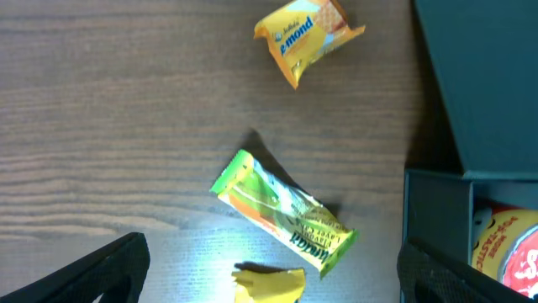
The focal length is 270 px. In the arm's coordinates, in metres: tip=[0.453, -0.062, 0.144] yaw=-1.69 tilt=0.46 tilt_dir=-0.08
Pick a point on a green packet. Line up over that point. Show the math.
Green packet: at (281, 209)
Spot straight below the gripper: (273, 194)
Error right in the image ≈ 0.007 m
Error up in the image ≈ -0.013 m
Image right, in the arm's axes = (cos(yaw), sin(yaw)) = (cos(-1.69), sin(-1.69)) = (-0.119, -0.993)
Image up, in the arm's axes = (-sin(yaw), cos(yaw)) = (0.993, -0.119)
Move = error right × image right + error up × image up = 0.007 × (-0.119, -0.993) + (-0.013) × (0.993, -0.119) = (-0.014, -0.005) m
Goal = tip + move = (0.453, -0.062) + (-0.014, -0.005) = (0.439, -0.067) m
Length of the move = √((-0.014)² + (-0.005)²) = 0.015 m
Lined up before moving (within 0.02 m)? 0.015 < 0.02, so yes
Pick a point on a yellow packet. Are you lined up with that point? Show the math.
Yellow packet: at (277, 287)
Spot straight below the gripper: (273, 194)
Error right in the image ≈ 0.005 m
Error up in the image ≈ -0.081 m
Image right, in the arm's axes = (cos(yaw), sin(yaw)) = (cos(-1.69), sin(-1.69)) = (-0.119, -0.993)
Image up, in the arm's axes = (-sin(yaw), cos(yaw)) = (0.993, -0.119)
Move = error right × image right + error up × image up = 0.005 × (-0.119, -0.993) + (-0.081) × (0.993, -0.119) = (-0.081, 0.005) m
Goal = tip + move = (0.453, -0.062) + (-0.081, 0.005) = (0.372, -0.057) m
Length of the move = √((-0.081)² + 0.005²) = 0.081 m
Lined up (within 0.02 m)? 0.081 ≥ 0.02, so no
